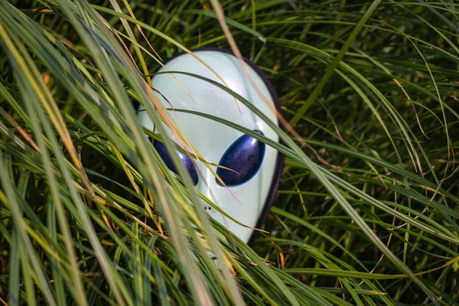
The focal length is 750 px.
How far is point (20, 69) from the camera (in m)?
0.58
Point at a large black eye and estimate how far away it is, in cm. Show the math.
Position in the image: (241, 161)
Endpoints: (222, 185), (262, 133)
Span in pixels = sqrt((262 - 222)^2 + (185 - 133)^2) = 66 px
Physical span ≈ 7.5 cm
Depth = focal length * physical span / span in pixels = 750 * 7.5 / 66 = 85.2 cm
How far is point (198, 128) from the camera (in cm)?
85.0
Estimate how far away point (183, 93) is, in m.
0.86
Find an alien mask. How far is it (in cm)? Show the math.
Position in the image: (222, 137)
Endpoints: (193, 51), (252, 239)
Span in pixels = sqrt((252 - 193)^2 + (239 - 51)^2) = 197 px
Physical span ≈ 22.5 cm
Depth = focal length * physical span / span in pixels = 750 * 22.5 / 197 = 85.7 cm
